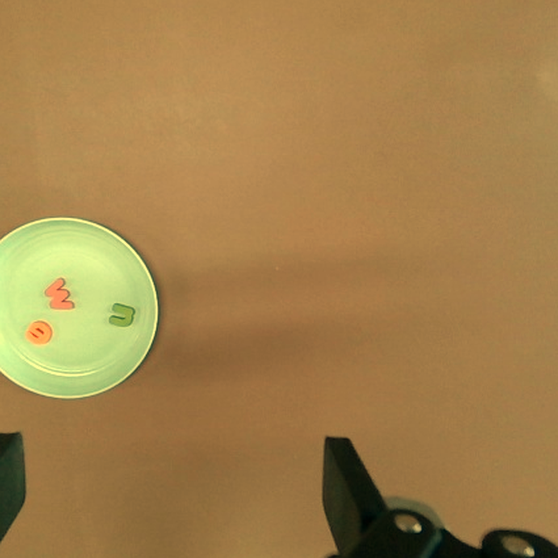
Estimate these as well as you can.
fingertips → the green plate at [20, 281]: 44.2 cm
